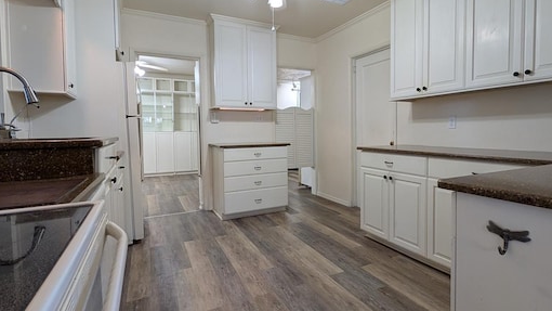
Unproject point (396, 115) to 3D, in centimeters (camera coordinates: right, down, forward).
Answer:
(135, -45, 304)

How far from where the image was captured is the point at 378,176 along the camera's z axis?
2.47m

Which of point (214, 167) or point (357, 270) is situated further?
point (214, 167)

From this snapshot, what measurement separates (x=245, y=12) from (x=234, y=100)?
3.48 ft

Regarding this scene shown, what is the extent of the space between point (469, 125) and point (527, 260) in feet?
6.28

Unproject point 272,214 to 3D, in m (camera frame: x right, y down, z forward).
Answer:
(-0.04, 0.72, 3.58)

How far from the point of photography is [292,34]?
4122mm

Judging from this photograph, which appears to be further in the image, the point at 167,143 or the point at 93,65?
the point at 167,143

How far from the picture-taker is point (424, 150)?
6.99ft

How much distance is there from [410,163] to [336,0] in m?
1.97

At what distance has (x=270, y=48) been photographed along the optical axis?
379 cm

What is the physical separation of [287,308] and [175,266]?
3.38ft

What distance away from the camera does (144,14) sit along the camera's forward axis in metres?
3.36

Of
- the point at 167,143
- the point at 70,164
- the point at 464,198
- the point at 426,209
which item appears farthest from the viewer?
the point at 167,143

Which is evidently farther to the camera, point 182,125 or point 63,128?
point 182,125

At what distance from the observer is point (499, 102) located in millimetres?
2043

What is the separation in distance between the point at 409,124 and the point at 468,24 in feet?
3.62

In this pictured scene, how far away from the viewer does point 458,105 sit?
234 cm

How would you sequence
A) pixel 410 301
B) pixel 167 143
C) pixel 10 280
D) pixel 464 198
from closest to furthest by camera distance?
pixel 10 280 < pixel 464 198 < pixel 410 301 < pixel 167 143

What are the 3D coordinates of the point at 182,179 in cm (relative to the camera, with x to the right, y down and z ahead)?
(-193, 48, 606)

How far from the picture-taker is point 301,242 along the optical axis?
2673 millimetres

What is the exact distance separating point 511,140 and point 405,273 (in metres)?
1.26

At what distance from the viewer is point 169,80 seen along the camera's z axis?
257 inches
